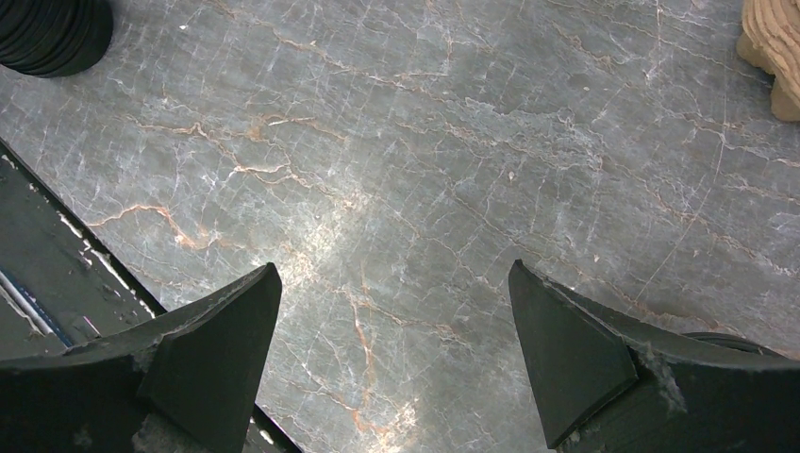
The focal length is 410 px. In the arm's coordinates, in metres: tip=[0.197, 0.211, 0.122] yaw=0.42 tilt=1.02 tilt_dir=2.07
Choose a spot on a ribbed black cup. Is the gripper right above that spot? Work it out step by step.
Ribbed black cup: at (54, 30)
Spot straight below the gripper: (419, 276)
Error right in the picture ≈ -0.243 m
Error up in the picture ≈ 0.165 m
Picture right, in the arm's axes = (cos(yaw), sin(yaw)) = (cos(0.42), sin(0.42)) = (0.913, 0.408)
Picture up, in the arm's axes = (-sin(yaw), cos(yaw)) = (-0.408, 0.913)
Move = error right · picture right + error up · picture up = -0.243 · (0.913, 0.408) + 0.165 · (-0.408, 0.913) = (-0.289, 0.052) m
Goal = tip + move = (0.197, 0.211) + (-0.289, 0.052) = (-0.092, 0.263) m
Length of the move = √((-0.289)² + 0.052²) = 0.294 m
Lined up (within 0.02 m)? 0.294 ≥ 0.02, so no
